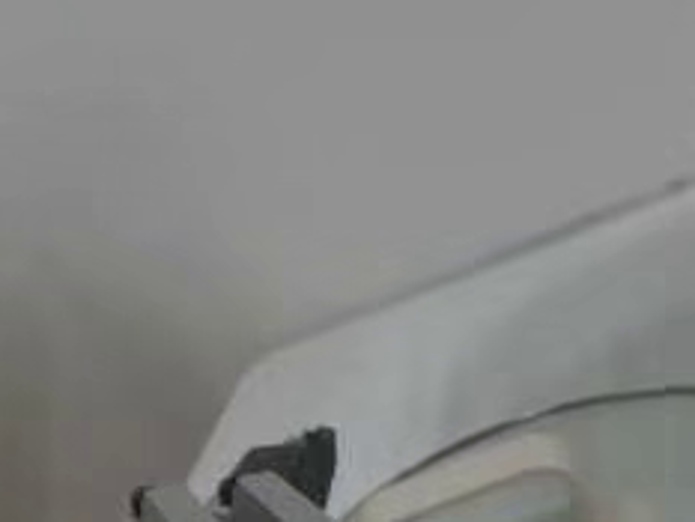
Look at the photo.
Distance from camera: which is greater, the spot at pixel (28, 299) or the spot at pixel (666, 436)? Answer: The more distant is the spot at pixel (28, 299).
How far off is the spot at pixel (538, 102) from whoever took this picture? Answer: 27 in, roughly.
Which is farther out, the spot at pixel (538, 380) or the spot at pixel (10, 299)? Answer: The spot at pixel (10, 299) is further away.
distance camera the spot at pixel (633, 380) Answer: Looks like 19 in.
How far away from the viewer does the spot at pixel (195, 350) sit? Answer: Looks like 32 in.
